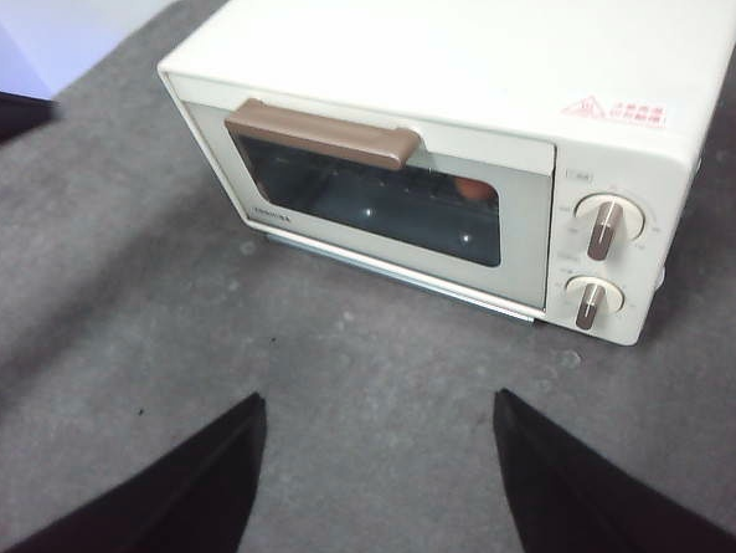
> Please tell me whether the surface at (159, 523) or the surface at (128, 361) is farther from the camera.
surface at (128, 361)
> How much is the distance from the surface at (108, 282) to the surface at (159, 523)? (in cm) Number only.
55.2
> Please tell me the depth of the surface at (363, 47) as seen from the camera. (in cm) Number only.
37.3
